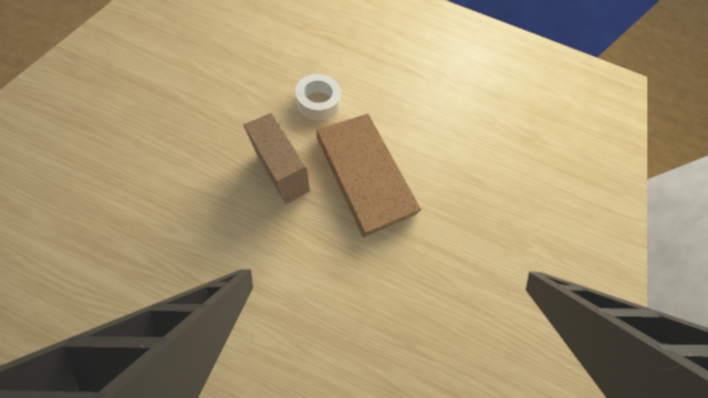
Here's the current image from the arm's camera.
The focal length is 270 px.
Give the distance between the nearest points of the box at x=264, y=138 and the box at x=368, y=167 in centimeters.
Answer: 3.0
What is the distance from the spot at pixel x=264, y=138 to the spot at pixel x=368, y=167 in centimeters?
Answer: 10.3
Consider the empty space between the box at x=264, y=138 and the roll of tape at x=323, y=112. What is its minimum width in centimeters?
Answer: 4.5
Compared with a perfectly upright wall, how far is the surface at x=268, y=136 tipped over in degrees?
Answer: 90
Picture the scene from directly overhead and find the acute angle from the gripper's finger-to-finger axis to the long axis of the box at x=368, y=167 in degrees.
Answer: 65
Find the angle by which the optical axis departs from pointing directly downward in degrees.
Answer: 22
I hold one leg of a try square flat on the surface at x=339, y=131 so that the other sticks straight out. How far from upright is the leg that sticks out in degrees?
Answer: 0
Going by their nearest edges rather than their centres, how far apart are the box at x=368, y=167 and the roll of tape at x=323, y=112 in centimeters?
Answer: 1.9
